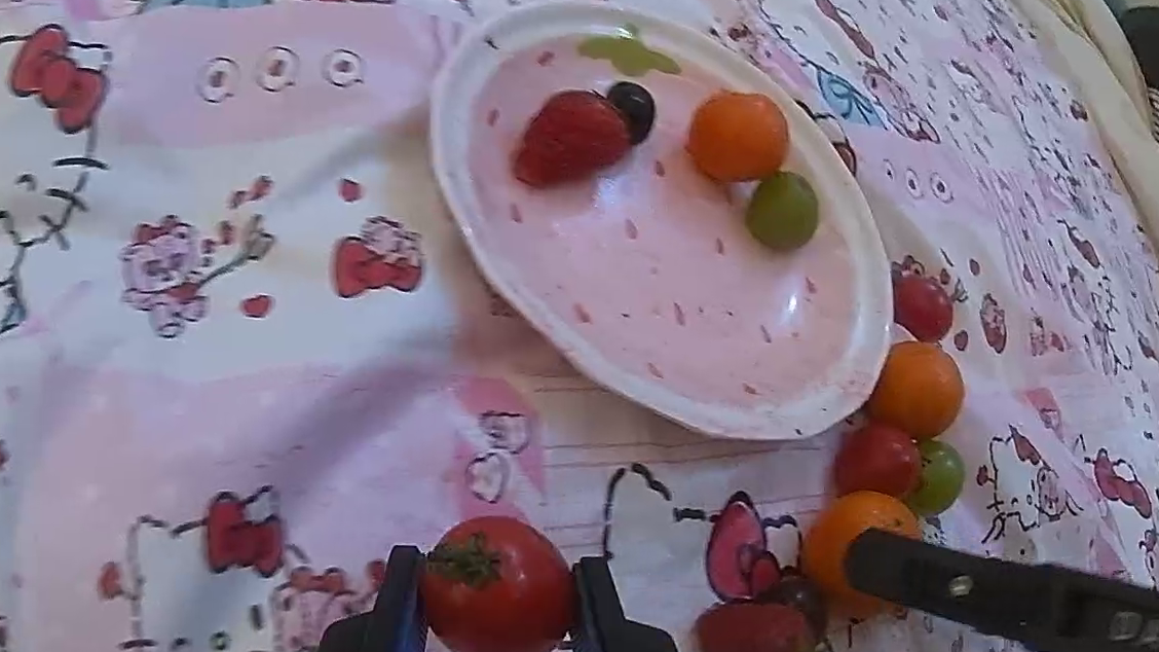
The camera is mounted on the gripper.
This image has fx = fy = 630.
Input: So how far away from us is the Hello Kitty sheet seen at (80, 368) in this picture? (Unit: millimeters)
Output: 137 mm
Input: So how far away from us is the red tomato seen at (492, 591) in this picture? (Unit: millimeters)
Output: 100 mm
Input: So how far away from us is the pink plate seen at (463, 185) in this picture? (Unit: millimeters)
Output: 184 mm
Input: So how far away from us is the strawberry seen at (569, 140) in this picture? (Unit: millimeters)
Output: 204 mm
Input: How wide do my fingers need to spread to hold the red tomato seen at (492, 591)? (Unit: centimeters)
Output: 2.8 cm
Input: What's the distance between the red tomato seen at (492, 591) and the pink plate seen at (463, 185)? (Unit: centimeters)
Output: 12.9 cm
